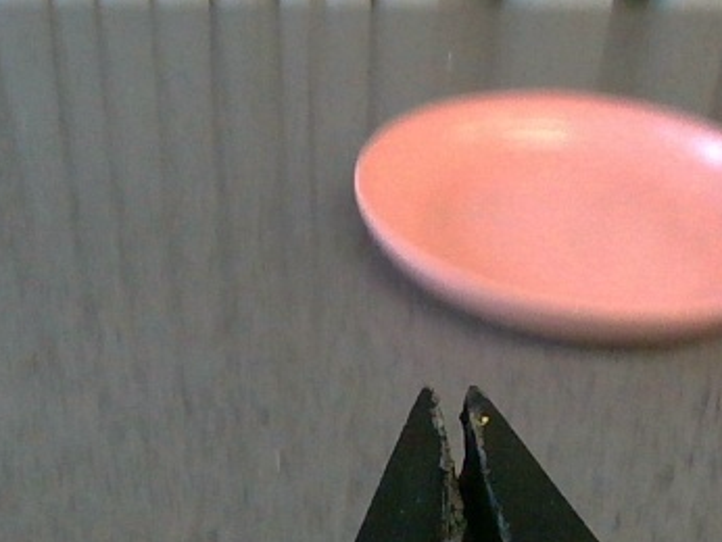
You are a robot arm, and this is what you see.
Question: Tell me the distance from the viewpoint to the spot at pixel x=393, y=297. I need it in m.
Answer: 0.329 meters.

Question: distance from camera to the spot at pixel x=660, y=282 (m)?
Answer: 0.332 meters.

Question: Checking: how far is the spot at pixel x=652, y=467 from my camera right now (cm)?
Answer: 25.3 centimeters.

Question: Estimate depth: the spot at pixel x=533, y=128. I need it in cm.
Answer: 43.3 centimeters.

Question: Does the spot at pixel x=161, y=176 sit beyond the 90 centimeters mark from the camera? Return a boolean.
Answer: False

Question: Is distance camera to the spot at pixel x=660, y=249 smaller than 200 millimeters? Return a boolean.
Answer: False

